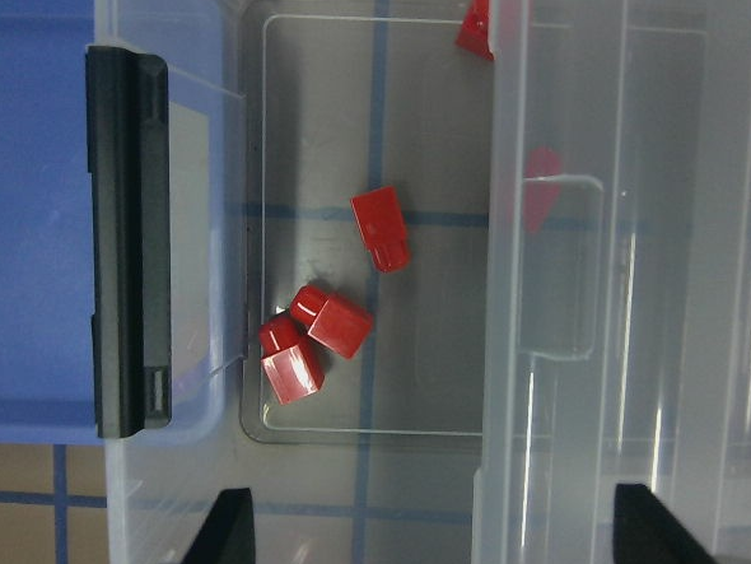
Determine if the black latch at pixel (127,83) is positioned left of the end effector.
Yes
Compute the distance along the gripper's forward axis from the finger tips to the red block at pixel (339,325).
Around 25.2 cm
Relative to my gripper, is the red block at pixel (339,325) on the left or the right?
Left
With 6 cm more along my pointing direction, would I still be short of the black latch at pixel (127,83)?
Yes
